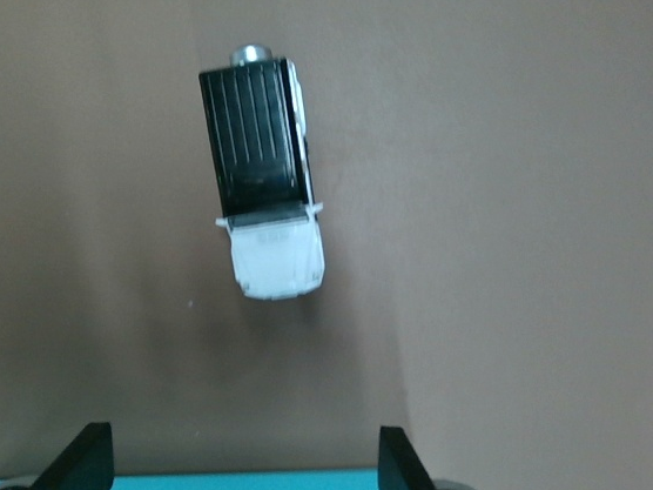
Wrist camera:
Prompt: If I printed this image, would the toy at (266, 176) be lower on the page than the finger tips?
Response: No.

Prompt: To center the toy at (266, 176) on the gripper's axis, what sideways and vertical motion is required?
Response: The gripper should go 0.005 m to the right and 0.099 m up.

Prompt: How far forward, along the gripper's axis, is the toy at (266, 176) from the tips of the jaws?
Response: It's 0.071 m.

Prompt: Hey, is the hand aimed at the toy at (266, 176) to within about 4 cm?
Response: No.

